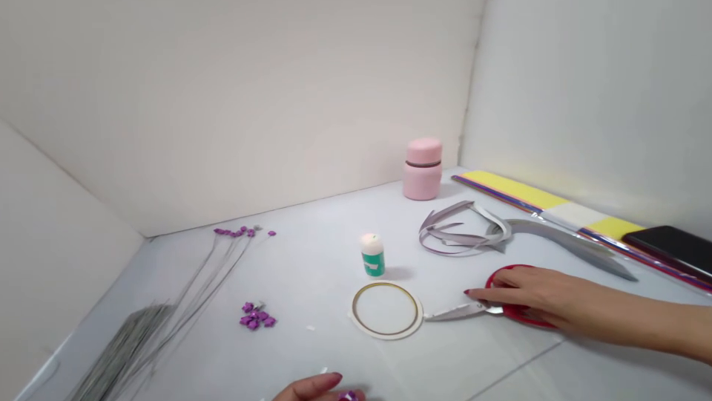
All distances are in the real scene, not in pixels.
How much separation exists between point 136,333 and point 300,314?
216 mm

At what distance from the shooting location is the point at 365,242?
28.2 cm

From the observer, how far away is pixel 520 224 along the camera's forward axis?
431 mm

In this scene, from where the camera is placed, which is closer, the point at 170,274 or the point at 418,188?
the point at 170,274

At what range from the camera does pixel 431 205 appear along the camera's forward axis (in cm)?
50.8

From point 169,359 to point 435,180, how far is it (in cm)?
55.8

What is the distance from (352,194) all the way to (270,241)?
0.252 m

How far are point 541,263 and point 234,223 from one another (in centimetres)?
55.2

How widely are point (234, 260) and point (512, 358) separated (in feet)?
1.347

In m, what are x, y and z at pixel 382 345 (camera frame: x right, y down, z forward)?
(0.029, 0.215, 0.256)

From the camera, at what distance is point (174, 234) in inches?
18.02

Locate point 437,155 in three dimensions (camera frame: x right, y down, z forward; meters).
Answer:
(0.159, -0.119, 0.475)

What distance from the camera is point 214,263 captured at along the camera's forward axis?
38.7cm

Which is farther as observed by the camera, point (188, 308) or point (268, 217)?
point (268, 217)

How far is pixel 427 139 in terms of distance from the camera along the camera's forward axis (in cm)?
47.1

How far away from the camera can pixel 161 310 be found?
30.2 centimetres

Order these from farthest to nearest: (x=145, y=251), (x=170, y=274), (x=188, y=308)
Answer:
(x=145, y=251) > (x=170, y=274) > (x=188, y=308)

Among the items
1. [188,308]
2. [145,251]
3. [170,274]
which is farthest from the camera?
[145,251]

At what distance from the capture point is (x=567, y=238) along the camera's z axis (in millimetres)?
392

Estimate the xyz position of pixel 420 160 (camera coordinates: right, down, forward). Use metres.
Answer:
(0.127, -0.107, 0.479)

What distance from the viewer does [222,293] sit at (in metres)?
0.328

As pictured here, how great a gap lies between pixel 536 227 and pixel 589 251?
2.93 inches
